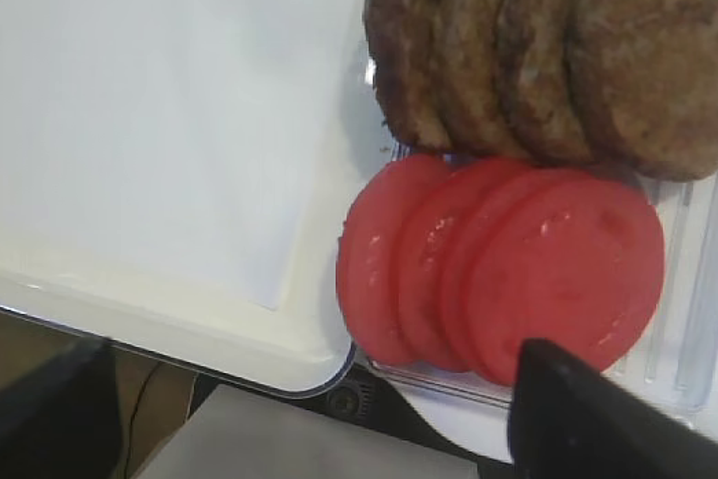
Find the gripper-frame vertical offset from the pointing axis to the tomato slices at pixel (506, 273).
down by 0.025 meters
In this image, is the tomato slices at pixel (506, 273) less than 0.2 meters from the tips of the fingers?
yes
